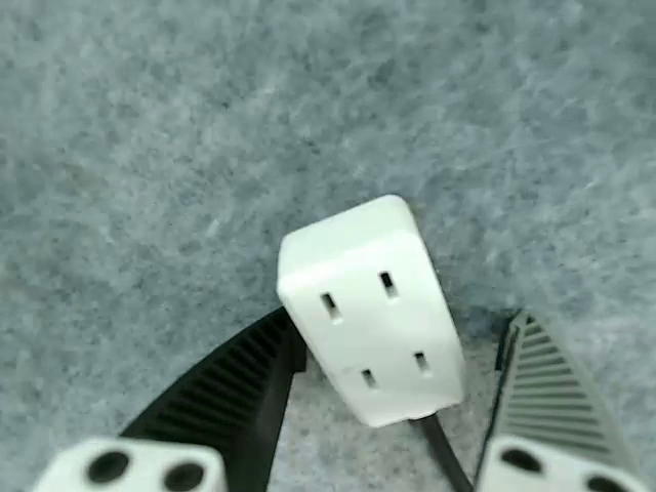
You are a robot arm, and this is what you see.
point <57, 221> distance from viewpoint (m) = 0.108
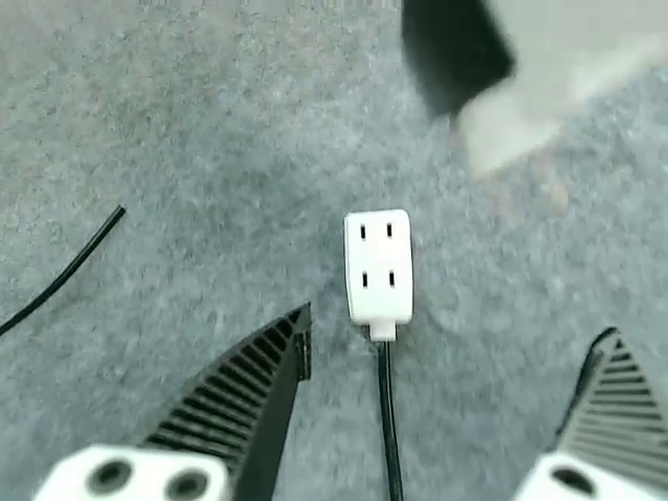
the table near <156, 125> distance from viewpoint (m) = 0.286
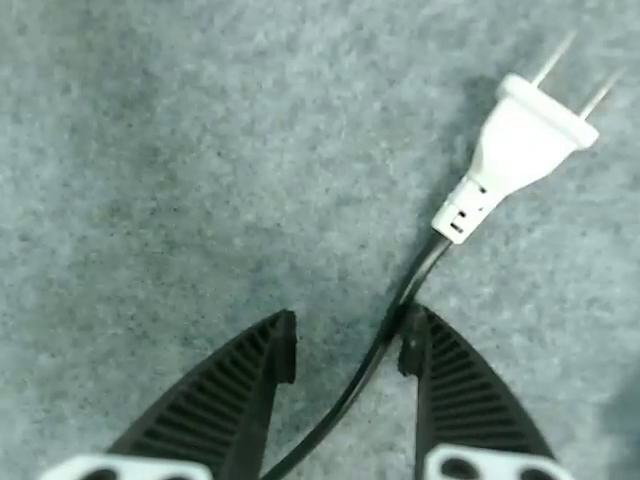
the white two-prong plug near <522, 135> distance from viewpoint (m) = 0.115
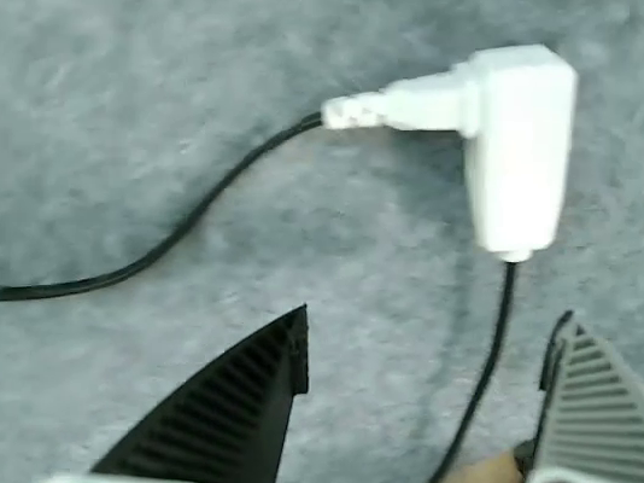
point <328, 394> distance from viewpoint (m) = 0.205
